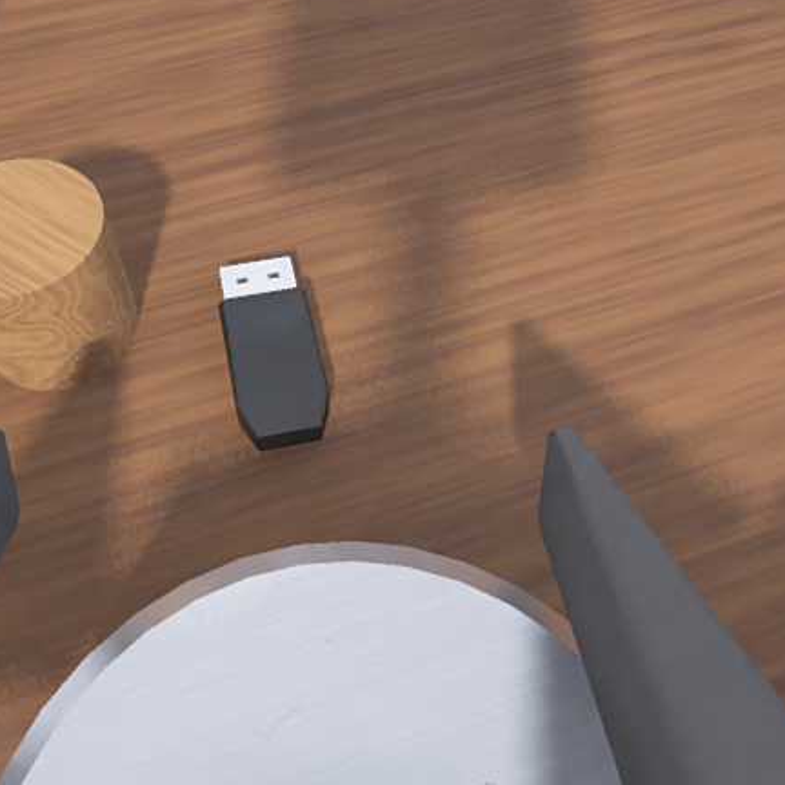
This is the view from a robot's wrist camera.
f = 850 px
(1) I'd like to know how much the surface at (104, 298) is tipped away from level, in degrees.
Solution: Approx. 90 degrees
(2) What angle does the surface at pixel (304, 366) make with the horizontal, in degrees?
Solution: Approx. 0 degrees
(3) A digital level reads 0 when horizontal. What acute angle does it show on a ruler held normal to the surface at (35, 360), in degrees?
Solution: Approx. 0 degrees
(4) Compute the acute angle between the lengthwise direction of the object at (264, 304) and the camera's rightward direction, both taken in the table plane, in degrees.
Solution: Approx. 76 degrees
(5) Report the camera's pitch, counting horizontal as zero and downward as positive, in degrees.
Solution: Approx. 61 degrees
